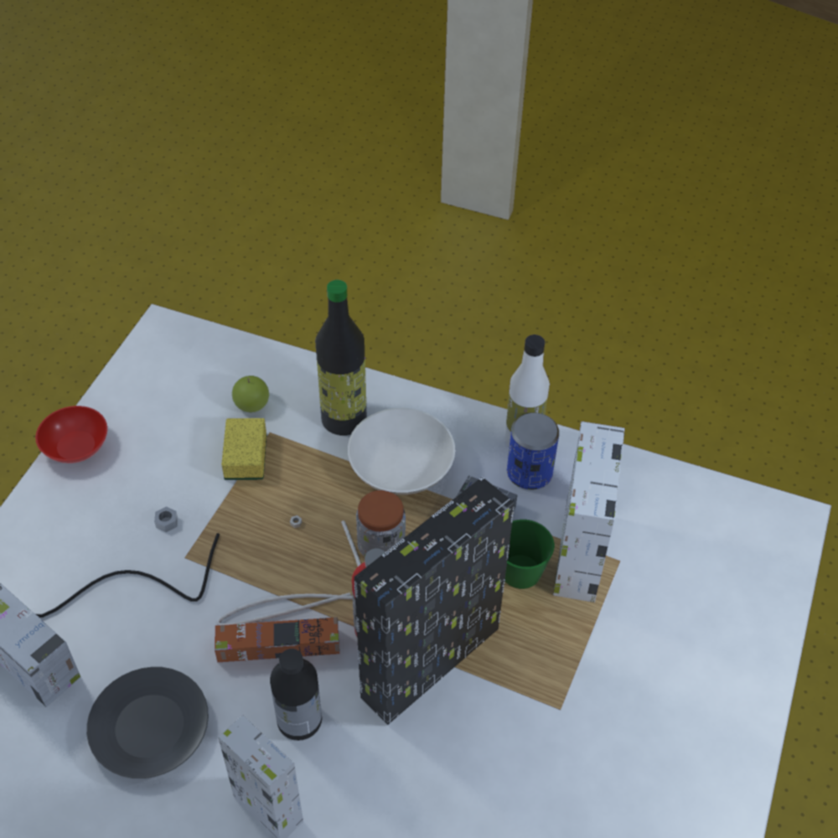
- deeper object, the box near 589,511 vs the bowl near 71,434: bowl
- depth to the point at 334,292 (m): 1.8
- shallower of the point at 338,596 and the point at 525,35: point at 338,596
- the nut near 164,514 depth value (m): 1.9
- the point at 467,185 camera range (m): 3.2
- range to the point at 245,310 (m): 3.0
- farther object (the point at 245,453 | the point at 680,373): point at 680,373
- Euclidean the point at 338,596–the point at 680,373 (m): 1.4
